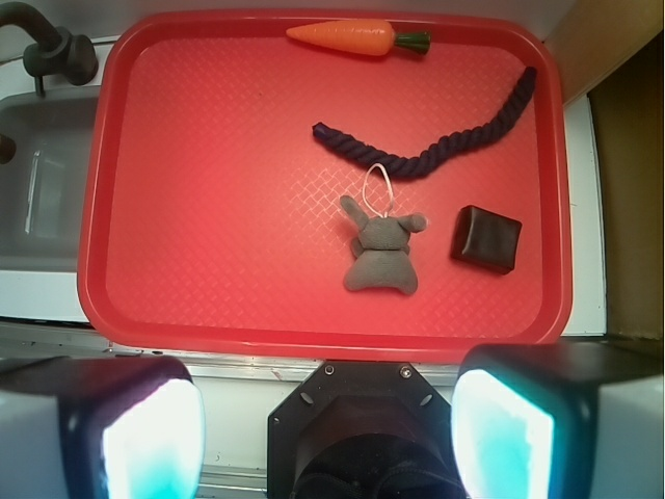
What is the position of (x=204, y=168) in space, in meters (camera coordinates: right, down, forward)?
(-0.093, -0.071, 0.284)

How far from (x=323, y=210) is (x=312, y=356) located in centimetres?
11.4

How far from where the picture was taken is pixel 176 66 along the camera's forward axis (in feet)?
0.961

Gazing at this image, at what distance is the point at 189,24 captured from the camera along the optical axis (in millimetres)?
284

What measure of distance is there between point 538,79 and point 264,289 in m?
0.292

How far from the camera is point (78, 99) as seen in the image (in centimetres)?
30.2

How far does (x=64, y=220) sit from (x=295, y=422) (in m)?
0.263

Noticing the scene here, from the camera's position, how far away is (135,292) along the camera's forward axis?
27.6 cm

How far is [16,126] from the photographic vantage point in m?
0.302

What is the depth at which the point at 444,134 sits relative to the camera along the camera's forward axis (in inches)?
11.12

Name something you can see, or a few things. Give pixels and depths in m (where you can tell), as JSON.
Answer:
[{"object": "orange toy carrot", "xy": [343, 38], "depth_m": 0.278}, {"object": "dark navy braided rope", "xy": [435, 151]}, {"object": "red textured plastic tray", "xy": [208, 259], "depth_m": 0.277}, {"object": "grey plush animal", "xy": [380, 253], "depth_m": 0.247}]

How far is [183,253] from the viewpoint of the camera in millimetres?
278

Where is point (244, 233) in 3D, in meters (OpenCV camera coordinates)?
(-0.058, -0.017, 0.278)

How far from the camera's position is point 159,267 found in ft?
0.910

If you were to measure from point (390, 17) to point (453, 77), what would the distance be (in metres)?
0.074
